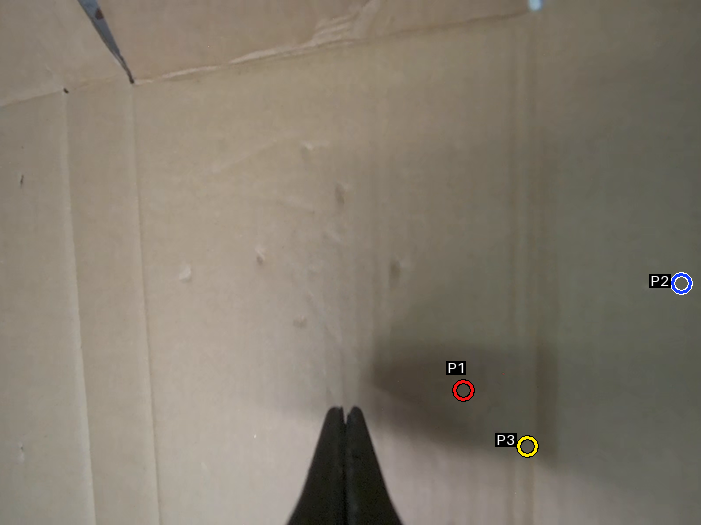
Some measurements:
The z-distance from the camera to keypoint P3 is 10.4 centimetres.
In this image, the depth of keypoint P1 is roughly 10.8 centimetres.
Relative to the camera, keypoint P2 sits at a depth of 9.1 centimetres.
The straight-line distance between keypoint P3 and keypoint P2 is 6.7 centimetres.
